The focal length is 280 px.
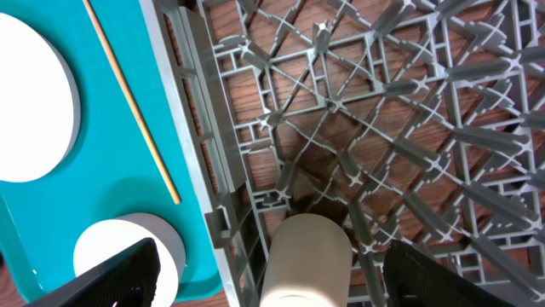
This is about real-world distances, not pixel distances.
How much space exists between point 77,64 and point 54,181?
0.148 m

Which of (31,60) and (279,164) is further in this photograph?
(31,60)

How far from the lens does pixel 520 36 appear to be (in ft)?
0.739

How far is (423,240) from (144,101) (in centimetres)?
32.2

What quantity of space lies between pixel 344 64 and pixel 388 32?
1.77 inches

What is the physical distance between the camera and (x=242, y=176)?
0.881 feet

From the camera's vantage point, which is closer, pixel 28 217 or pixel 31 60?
pixel 31 60

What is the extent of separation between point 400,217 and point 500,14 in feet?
0.635

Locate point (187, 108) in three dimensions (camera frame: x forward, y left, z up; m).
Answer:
(0.196, 0.059, 0.031)

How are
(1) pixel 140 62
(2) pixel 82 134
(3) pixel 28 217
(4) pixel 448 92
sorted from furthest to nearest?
(3) pixel 28 217 > (2) pixel 82 134 > (1) pixel 140 62 > (4) pixel 448 92

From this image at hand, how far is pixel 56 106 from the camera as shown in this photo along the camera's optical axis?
313mm

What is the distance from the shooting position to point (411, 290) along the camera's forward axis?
0.078 metres

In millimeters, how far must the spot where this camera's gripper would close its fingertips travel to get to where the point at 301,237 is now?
136

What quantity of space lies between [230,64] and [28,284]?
39.9 centimetres

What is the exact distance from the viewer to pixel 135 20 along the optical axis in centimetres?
28.6

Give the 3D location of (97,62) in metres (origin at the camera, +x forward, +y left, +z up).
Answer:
(0.302, 0.190, 0.099)

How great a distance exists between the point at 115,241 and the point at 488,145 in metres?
0.345

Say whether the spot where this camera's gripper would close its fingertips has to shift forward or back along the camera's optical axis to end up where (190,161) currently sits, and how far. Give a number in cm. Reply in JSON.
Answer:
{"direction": "forward", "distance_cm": 10.4}

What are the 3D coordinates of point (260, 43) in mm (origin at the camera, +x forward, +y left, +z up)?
(268, 10, 105)

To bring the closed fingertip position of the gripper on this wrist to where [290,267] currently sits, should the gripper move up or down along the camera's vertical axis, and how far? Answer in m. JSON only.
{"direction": "down", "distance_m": 0.046}

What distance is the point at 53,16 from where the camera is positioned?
0.301m

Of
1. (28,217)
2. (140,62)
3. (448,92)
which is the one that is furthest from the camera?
(28,217)

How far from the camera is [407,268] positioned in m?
0.080

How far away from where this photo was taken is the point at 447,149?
24.9 centimetres

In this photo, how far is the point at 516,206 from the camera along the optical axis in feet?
0.633

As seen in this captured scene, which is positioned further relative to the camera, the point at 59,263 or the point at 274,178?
the point at 59,263

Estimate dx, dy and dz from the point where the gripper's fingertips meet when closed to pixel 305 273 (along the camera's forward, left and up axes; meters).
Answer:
(0.093, -0.024, -0.048)
